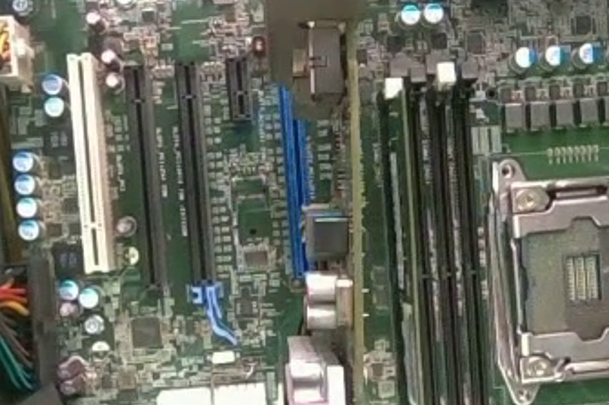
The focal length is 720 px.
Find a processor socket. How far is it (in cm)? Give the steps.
Location: (580, 282)
Edges: (573, 178), (589, 378)
Apparent span = sqrt((589 - 573)**2 + (378 - 178)**2) = 201 px
True span ~ 8.3 cm
Distance from the camera = focal length * true span / apparent span = 720 * 8.3 / 201 = 29.7 cm
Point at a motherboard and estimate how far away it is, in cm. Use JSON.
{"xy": [580, 325], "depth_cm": 29.7}
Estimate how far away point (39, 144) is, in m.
0.29
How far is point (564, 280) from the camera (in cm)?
29.6
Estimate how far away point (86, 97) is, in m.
0.28
